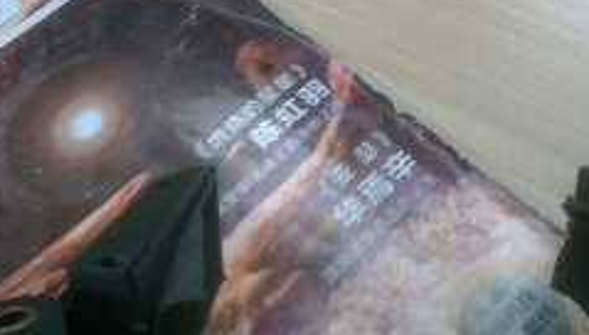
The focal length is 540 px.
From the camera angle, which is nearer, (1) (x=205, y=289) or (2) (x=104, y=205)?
(1) (x=205, y=289)

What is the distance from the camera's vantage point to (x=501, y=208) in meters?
0.138

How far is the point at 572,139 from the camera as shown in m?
0.143

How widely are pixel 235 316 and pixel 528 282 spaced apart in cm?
7.1

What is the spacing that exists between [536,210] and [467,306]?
3.9cm

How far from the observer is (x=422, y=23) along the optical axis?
0.559 feet

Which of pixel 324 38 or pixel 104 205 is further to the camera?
pixel 324 38

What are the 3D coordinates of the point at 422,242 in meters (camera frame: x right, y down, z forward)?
(0.033, 0.019, 0.136)

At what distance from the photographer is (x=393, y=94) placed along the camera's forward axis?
0.160m

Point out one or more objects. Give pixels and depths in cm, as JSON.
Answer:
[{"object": "cover", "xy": [319, 274], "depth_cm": 13.7}]

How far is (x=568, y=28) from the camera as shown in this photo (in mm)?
160

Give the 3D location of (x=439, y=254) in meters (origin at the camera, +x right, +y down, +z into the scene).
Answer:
(0.037, 0.022, 0.134)

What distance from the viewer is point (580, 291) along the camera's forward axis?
0.294 feet

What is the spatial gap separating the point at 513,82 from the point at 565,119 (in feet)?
0.061

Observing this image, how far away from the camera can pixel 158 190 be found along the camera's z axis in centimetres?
8.8

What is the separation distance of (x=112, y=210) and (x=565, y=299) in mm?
116

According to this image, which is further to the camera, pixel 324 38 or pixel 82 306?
pixel 324 38

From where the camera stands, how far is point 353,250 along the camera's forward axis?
138mm
